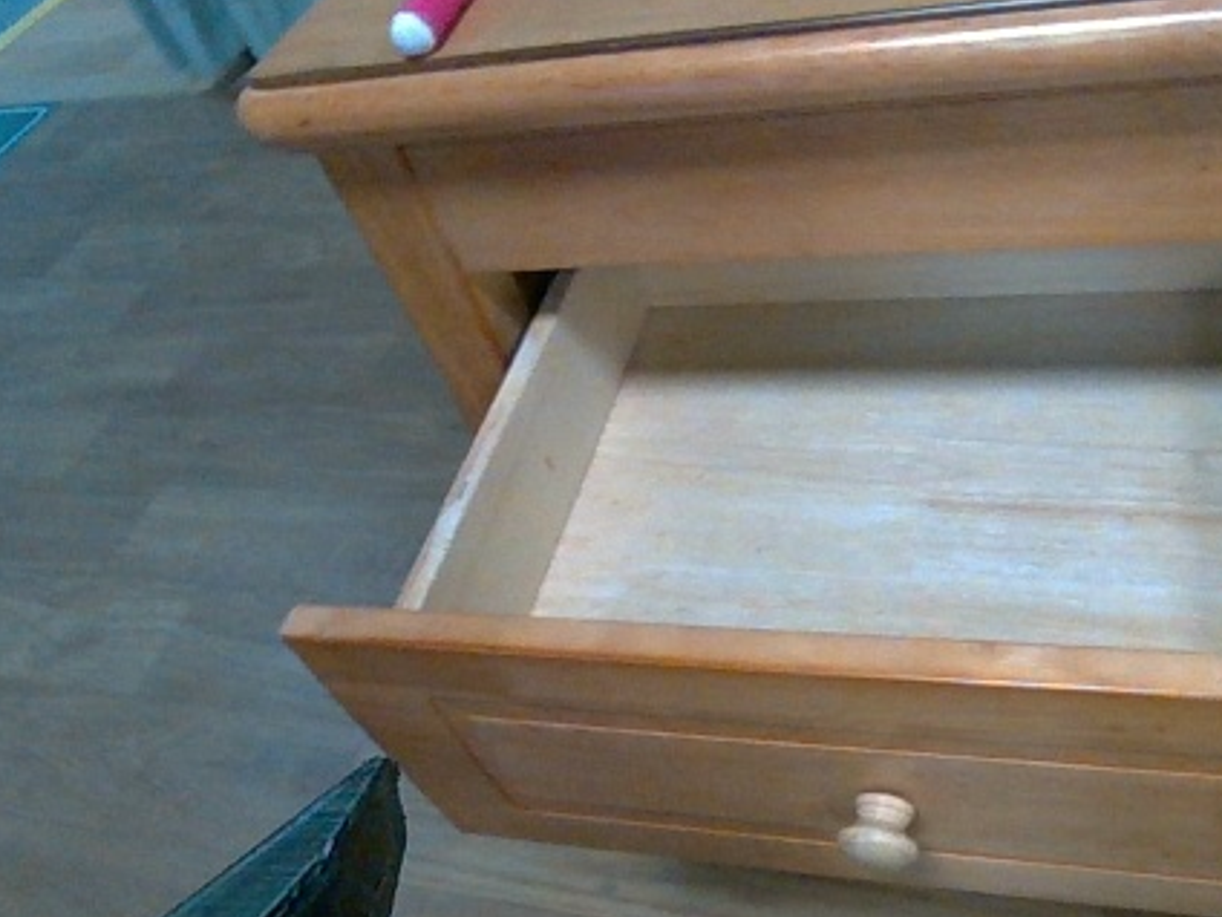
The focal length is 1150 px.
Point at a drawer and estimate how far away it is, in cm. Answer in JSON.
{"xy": [1079, 557], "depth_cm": 43.3}
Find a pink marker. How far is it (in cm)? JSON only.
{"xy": [419, 27], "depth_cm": 38.4}
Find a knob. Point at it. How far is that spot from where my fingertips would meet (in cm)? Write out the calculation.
Where the fingertips would meet: pixel (847, 788), depth ≈ 10.0 cm
Knob: pixel (880, 840), depth ≈ 34.0 cm
Ahead = object depth − fingertip depth = 34.0 − 10.0 = 24.0 cm
Right of the fingertips ≈ 2.9 cm
Down from the fingertips ≈ 7.0 cm
Total distance = √(ahead² + right² + down²) = √(24.0² + 2.9² + 7.0²) = 25.2 cm
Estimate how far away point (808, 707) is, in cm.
31.5
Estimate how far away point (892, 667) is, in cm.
29.5
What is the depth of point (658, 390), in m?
0.54
